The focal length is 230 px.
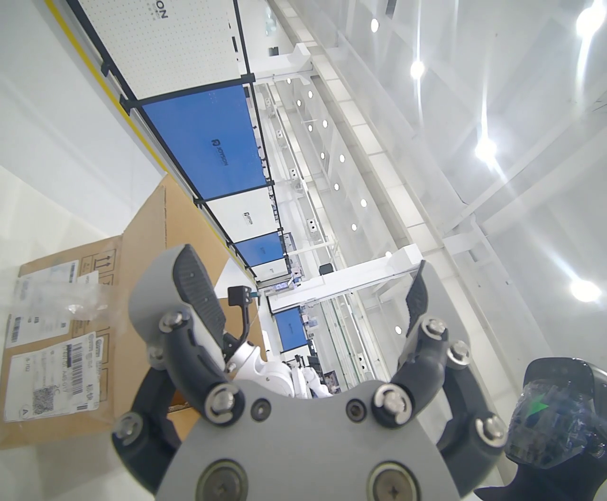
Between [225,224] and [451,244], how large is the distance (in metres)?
4.453

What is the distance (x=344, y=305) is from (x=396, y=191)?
386.7cm

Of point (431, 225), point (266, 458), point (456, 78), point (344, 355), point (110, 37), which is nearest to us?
point (266, 458)

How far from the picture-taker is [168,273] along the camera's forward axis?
87mm

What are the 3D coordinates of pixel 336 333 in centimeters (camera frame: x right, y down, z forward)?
(86.1, 262.8, 714.6)

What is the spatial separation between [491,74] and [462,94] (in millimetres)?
544

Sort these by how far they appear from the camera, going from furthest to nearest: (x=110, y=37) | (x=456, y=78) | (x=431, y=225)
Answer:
(x=431, y=225)
(x=456, y=78)
(x=110, y=37)

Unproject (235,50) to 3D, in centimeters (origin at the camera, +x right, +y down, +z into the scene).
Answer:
(-61.1, -163.1, 175.9)

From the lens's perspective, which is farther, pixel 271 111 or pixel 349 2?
pixel 271 111

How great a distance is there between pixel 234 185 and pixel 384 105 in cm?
462.5

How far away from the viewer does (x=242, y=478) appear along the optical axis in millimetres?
48

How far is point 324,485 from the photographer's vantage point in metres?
0.046

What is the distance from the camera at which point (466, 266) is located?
464.4cm

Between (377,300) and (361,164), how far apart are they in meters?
4.028

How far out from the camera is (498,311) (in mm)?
4320

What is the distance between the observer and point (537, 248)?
11.849 feet

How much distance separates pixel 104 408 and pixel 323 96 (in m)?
8.752

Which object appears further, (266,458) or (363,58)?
(363,58)

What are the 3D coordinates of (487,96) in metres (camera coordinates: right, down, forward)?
(3.034, -2.640, 3.629)

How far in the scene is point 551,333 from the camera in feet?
11.959

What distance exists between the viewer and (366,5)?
198.59 inches

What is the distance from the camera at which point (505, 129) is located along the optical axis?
354.2 centimetres

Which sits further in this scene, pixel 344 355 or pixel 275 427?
pixel 344 355
